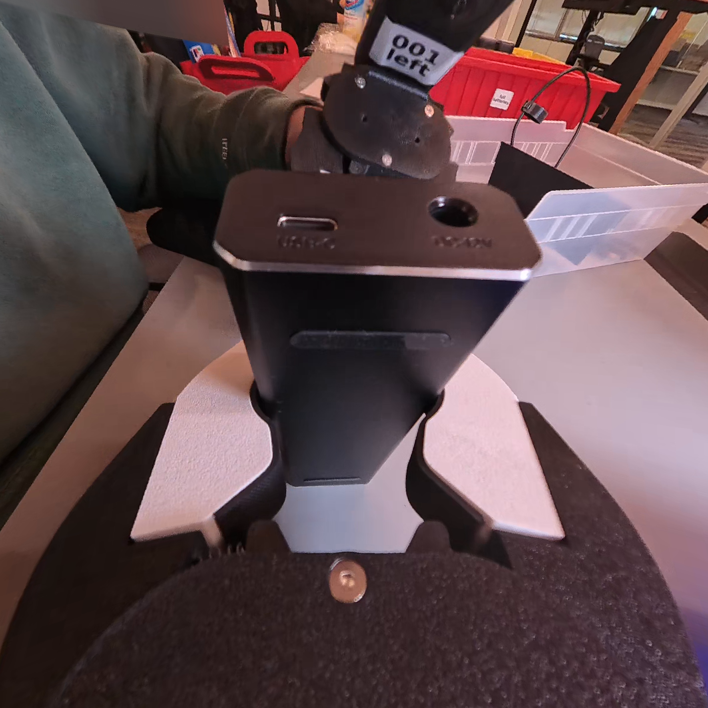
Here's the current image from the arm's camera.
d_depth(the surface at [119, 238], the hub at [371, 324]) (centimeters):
19.6
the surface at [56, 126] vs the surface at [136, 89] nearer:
surface at [56, 126]
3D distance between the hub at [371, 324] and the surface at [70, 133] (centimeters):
29.5
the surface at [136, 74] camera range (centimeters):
26.6
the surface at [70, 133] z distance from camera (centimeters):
21.9
